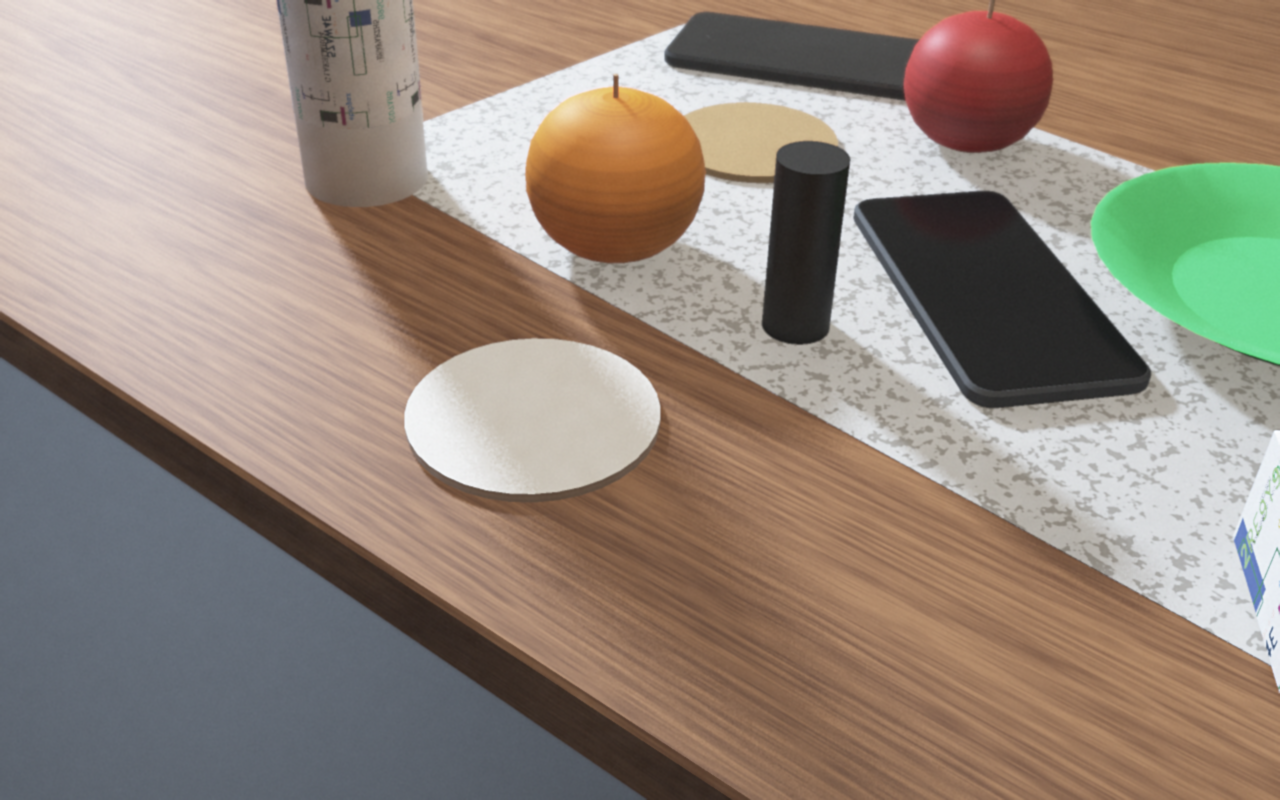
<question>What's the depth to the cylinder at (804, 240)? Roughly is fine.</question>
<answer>About 50 cm.</answer>
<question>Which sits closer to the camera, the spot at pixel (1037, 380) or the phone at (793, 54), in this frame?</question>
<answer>The spot at pixel (1037, 380).</answer>
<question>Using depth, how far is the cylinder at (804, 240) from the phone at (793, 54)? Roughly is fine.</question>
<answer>About 29 cm.</answer>
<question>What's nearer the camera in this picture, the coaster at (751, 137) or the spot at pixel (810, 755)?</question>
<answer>The spot at pixel (810, 755).</answer>
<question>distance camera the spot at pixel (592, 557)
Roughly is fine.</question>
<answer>About 43 cm.</answer>
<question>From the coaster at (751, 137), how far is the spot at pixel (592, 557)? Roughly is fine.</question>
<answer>About 32 cm.</answer>
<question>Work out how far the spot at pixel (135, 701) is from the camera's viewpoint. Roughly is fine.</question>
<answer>About 121 cm.</answer>
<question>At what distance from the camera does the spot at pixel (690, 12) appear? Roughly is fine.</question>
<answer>About 83 cm.</answer>
